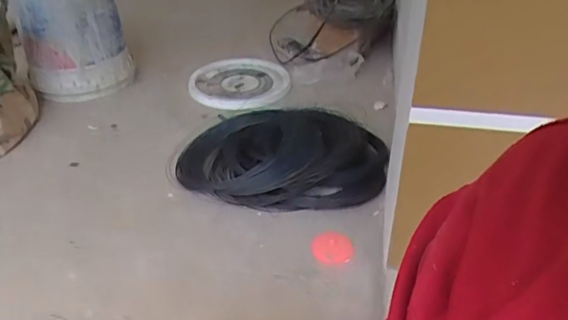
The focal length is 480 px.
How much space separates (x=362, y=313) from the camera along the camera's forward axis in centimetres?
79.4

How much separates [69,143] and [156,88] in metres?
0.233

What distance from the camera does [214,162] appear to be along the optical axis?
1089 mm

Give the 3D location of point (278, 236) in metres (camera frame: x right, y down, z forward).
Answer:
(-0.010, 0.143, 0.895)

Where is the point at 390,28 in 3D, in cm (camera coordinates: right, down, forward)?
(41.7, -51.5, 187.8)

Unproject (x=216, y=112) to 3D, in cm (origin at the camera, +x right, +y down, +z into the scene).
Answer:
(-17.3, -12.1, 123.2)

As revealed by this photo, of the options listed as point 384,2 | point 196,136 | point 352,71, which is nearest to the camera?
point 196,136

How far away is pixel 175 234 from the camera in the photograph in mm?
886

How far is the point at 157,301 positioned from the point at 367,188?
19.31 inches

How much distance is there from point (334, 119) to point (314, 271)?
493 mm

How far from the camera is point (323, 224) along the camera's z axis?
0.942 meters

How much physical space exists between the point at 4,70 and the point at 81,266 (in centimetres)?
46.7

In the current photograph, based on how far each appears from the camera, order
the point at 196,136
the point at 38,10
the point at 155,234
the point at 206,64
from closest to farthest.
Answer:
the point at 155,234, the point at 38,10, the point at 196,136, the point at 206,64

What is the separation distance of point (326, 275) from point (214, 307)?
201mm

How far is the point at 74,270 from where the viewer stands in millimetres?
807

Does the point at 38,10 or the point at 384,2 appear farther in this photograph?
the point at 384,2

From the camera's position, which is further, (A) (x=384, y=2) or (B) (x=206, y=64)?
(A) (x=384, y=2)

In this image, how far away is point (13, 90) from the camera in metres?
1.023

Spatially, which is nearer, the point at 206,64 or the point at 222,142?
the point at 222,142

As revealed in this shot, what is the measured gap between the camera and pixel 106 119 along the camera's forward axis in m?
1.150

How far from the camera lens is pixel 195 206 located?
916 millimetres

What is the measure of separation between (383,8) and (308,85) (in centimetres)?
62.5

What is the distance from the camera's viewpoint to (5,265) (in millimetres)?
804
